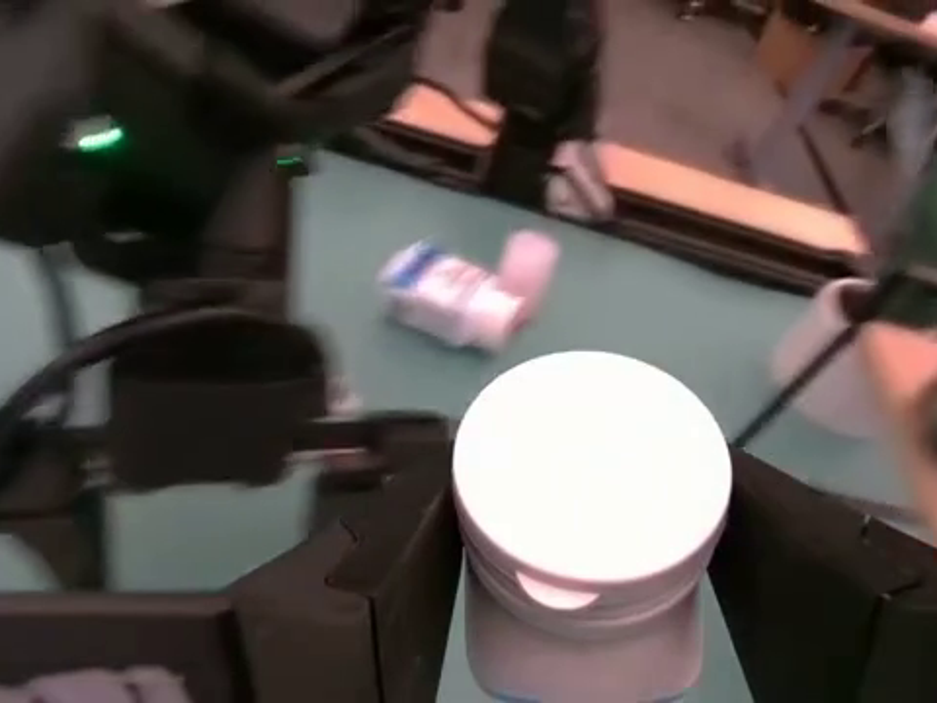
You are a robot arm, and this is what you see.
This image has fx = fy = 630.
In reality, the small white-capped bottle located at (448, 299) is 2.0 in wide.
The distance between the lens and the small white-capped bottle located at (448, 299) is 15.4 in.
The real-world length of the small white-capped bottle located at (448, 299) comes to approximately 3.6 in.
